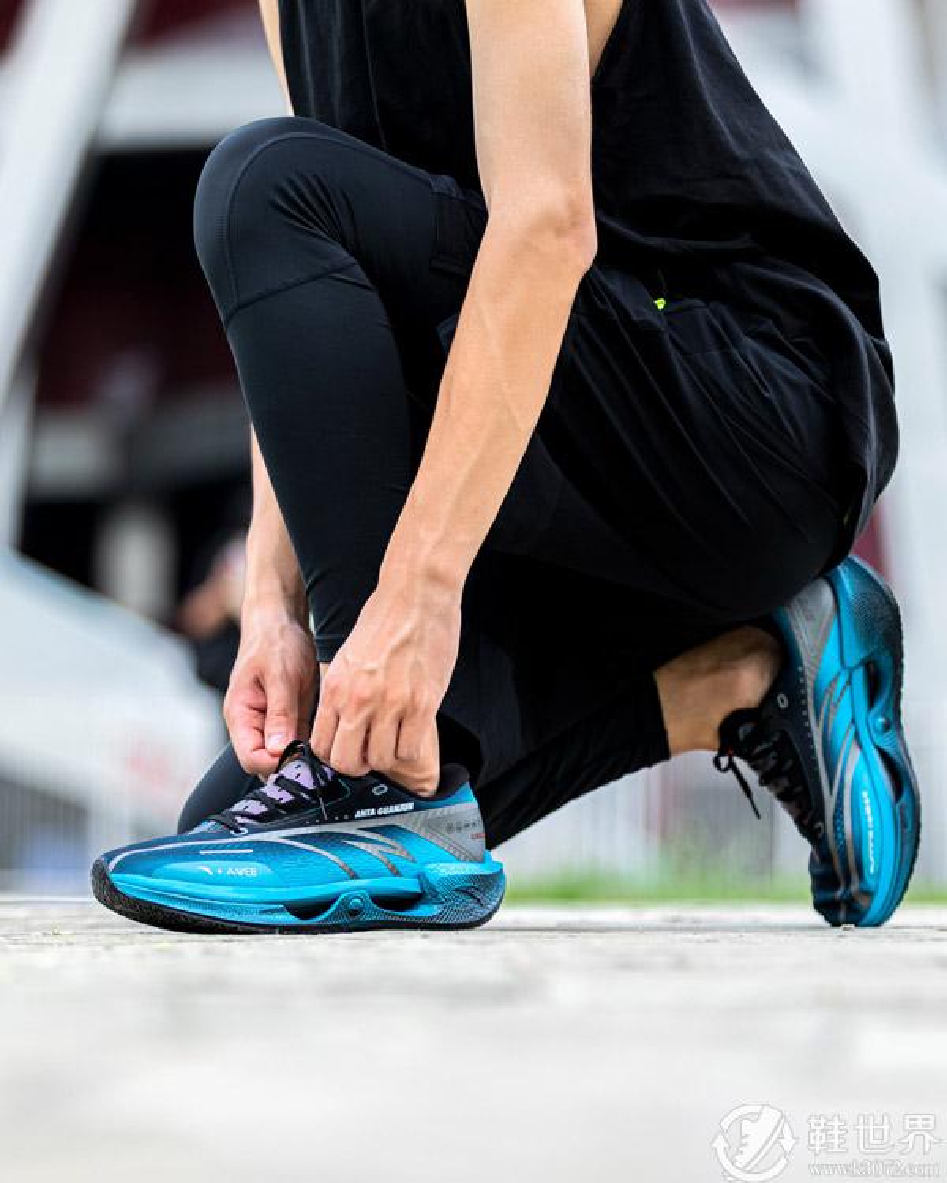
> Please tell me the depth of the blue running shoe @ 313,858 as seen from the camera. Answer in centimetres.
182.5 centimetres, roughly.
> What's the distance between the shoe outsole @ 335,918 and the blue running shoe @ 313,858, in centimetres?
Somewhere around 4.7 centimetres.
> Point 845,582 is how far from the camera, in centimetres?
Depth: 213.5 centimetres.
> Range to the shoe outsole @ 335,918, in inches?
72.0 inches from the camera.
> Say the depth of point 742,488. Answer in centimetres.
The camera is 198.9 centimetres from point 742,488.
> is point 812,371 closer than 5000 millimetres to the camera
yep
